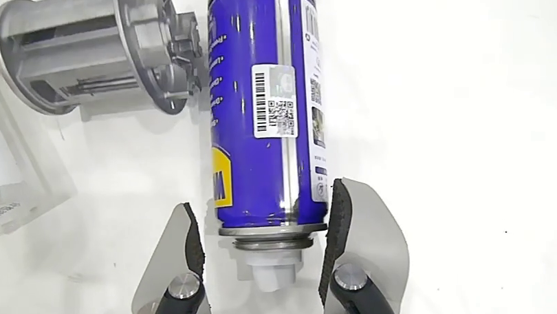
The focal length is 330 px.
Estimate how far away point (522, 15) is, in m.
0.161
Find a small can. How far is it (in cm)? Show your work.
Location: (263, 113)
Opposite edges: (211, 132), (323, 127)
Apparent span = √((323 - 211)² + (132 - 127)²) = 112 px
Physical span ≈ 4.0 cm
Depth = focal length · physical span / apparent span = 330 · 4.0 / 112 = 11.8 cm
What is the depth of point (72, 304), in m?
0.155
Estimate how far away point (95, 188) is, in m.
0.157
